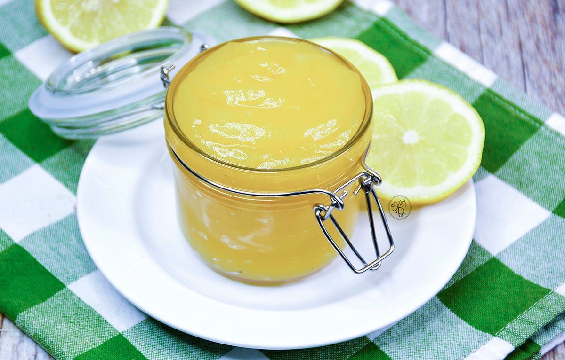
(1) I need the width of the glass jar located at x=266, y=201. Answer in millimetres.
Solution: 94mm
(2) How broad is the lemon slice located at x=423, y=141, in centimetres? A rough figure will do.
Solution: 5cm
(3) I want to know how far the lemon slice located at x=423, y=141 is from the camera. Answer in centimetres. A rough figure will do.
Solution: 39cm
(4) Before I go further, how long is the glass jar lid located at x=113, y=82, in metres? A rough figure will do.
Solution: 0.08m
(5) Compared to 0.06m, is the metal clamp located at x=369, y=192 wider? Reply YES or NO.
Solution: NO
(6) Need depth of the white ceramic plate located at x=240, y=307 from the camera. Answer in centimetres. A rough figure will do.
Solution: 34cm
